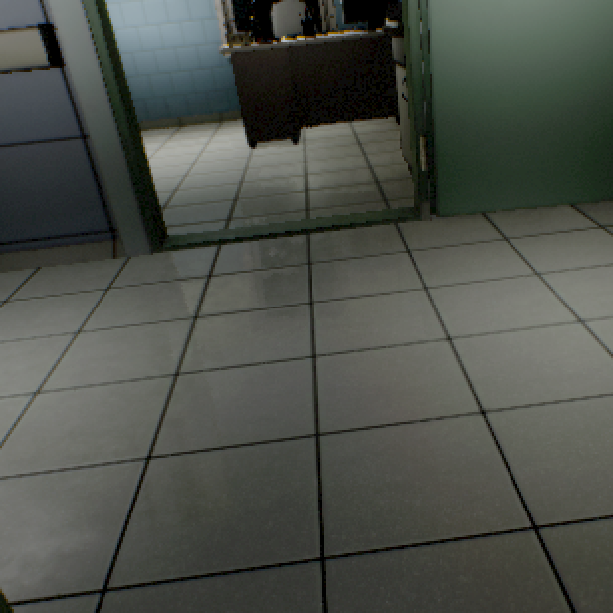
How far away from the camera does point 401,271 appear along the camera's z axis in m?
2.99

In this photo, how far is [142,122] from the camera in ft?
27.5

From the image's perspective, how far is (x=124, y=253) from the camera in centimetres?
375

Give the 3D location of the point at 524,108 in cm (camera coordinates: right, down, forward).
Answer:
(114, -100, 331)

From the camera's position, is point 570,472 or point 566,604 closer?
point 566,604

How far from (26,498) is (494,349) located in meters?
1.54

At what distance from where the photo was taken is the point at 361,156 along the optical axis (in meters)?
5.50

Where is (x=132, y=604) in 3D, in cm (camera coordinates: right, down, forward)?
(-38, 66, 139)

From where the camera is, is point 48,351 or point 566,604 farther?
point 48,351

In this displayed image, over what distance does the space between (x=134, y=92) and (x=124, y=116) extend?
5.14 meters

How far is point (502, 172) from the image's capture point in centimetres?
344

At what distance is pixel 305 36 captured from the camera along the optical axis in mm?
6034

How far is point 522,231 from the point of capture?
327 centimetres

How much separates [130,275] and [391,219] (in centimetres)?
145

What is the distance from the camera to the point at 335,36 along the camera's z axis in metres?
5.91

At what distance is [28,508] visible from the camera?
1773 mm

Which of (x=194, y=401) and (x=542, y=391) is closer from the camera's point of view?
(x=542, y=391)

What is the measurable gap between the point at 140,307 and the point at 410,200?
1.90 meters

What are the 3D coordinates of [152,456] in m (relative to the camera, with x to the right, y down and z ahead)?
(-0.45, 0.46, 1.91)

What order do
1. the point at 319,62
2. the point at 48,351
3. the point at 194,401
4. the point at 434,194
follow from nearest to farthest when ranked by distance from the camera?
the point at 194,401 < the point at 48,351 < the point at 434,194 < the point at 319,62

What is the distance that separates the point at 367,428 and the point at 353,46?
495 centimetres

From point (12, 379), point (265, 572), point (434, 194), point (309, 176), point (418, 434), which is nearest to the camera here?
point (265, 572)

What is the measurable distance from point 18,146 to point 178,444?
7.46 ft
